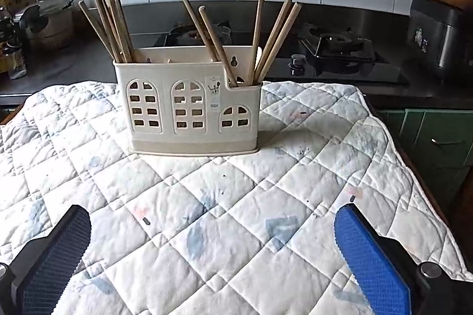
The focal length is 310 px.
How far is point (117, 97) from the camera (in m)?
0.623
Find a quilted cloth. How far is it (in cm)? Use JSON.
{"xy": [212, 303], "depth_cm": 24.9}
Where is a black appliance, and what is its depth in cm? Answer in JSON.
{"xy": [449, 40], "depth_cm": 65.8}
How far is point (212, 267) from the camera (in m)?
0.285
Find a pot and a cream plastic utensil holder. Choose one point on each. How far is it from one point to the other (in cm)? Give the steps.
Pot: pixel (43, 23), depth ≈ 90.7 cm
Cream plastic utensil holder: pixel (182, 108), depth ≈ 40.7 cm
Offset across the image ≈ 62.8 cm
Depth offset = 90.7 - 40.7 = 50.0 cm
Total distance = sqrt(offset across the image^2 + depth offset^2) = sqrt(62.8^2 + 50.0^2) = 80.3 cm
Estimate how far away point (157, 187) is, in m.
0.390
